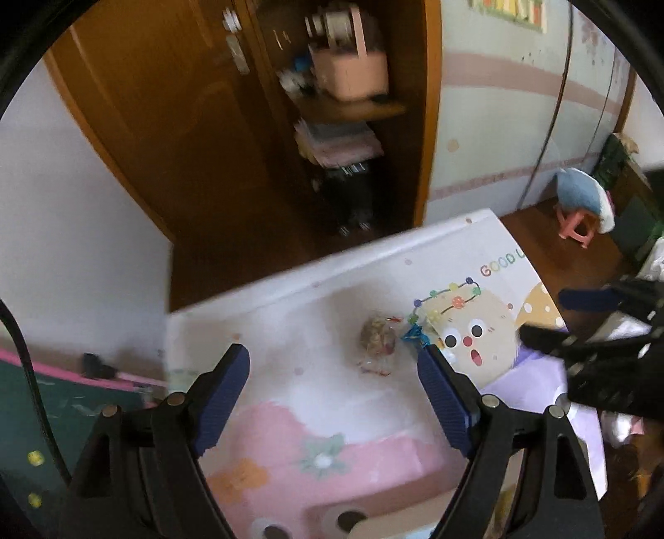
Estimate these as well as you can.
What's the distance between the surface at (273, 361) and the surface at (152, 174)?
Around 124 cm.
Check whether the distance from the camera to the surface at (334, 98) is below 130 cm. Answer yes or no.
Yes.
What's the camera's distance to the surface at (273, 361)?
Around 35 cm.
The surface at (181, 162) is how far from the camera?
Around 102 cm.
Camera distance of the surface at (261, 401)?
Around 33 cm.
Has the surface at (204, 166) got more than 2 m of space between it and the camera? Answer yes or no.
No.
